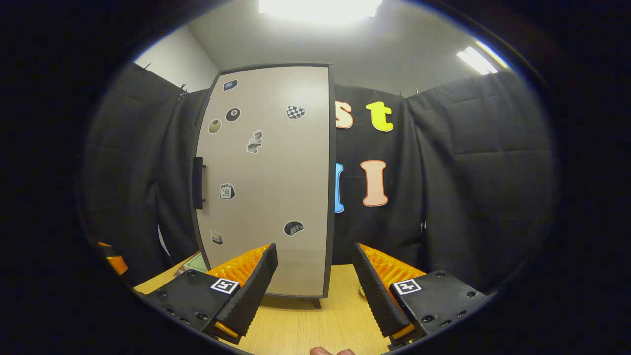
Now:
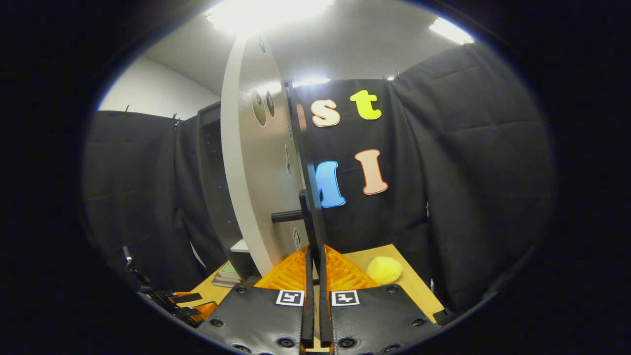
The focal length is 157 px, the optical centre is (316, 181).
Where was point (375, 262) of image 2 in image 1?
hidden
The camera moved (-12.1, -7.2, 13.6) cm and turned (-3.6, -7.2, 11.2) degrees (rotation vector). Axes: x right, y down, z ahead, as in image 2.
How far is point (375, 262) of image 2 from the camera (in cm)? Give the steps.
In image 1: hidden, so can't triangulate
Depth ≈ 57.3 cm
